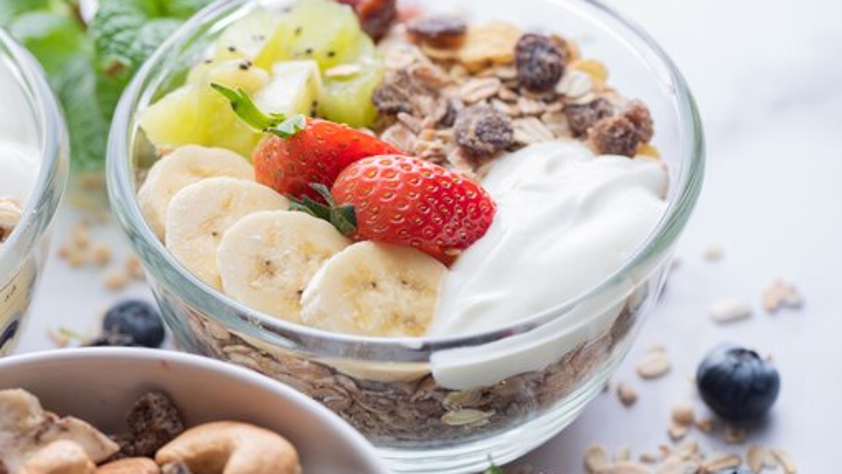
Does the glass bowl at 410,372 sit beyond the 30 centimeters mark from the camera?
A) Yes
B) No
A) Yes
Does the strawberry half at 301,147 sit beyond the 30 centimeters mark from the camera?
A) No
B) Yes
B) Yes
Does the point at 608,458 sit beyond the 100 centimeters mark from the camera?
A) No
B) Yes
A) No
